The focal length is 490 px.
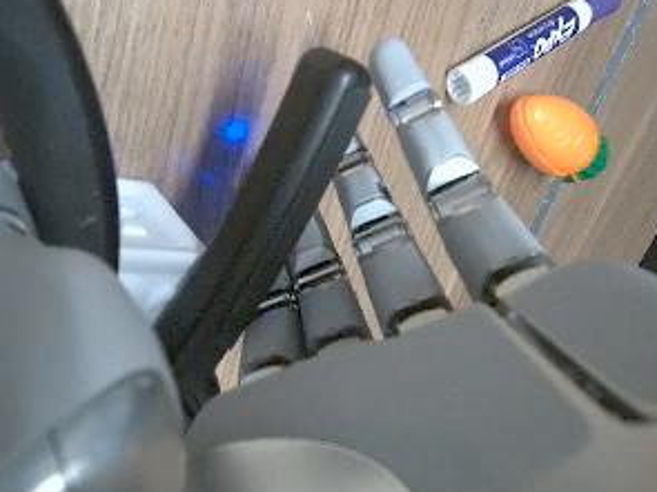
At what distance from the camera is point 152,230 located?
6.09 inches

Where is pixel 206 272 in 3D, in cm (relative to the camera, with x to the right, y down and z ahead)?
(-3.2, 0.6, 12.6)

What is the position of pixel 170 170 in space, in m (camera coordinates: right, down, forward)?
(-0.063, -0.027, 0.187)

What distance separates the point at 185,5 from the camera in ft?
0.535

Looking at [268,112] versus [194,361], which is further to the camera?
[268,112]

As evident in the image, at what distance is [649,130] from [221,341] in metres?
0.435

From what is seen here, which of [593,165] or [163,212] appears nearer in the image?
[163,212]

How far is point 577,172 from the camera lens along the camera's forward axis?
13.23 inches

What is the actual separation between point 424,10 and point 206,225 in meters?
0.135

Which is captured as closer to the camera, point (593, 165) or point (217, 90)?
point (217, 90)

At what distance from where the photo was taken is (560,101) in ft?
0.963

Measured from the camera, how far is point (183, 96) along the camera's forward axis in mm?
178

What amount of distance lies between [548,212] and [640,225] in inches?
7.55

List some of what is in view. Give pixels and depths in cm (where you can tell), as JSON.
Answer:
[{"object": "grip strengthener", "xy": [281, 194]}, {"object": "marker", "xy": [531, 41], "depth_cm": 26.3}, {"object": "toy carrot", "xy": [555, 134], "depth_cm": 29.1}]

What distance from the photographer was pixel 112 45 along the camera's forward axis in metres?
0.154

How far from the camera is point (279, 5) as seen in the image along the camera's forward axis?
0.184 metres

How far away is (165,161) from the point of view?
0.185 metres

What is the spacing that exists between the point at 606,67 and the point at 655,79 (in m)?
0.080
